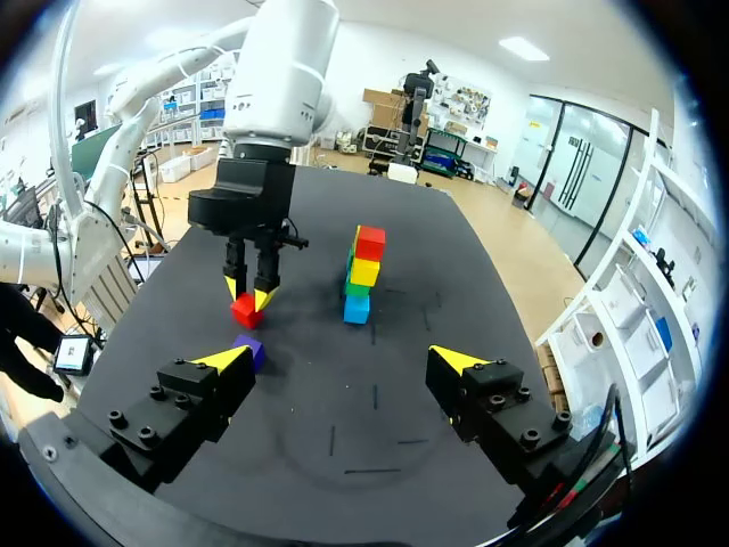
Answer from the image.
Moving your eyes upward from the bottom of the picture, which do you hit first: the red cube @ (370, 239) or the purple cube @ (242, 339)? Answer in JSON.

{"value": "the purple cube"}

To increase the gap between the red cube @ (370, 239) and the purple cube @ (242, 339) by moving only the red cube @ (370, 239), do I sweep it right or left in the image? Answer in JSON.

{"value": "right"}

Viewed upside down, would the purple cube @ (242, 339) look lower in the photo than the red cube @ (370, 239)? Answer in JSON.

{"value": "no"}

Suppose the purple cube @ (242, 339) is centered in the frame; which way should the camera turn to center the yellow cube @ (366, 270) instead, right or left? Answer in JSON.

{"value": "right"}

